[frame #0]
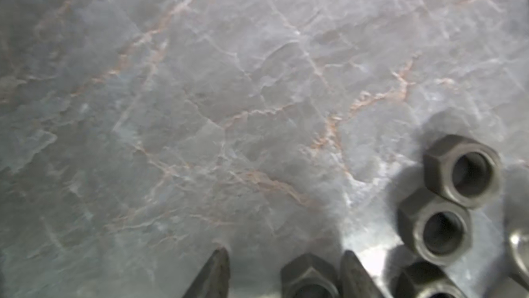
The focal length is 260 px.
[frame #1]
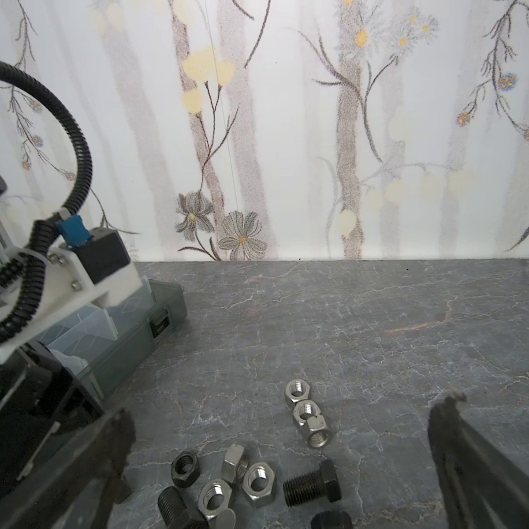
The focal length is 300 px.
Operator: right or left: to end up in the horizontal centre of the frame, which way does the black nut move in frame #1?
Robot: right
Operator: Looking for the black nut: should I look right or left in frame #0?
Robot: right
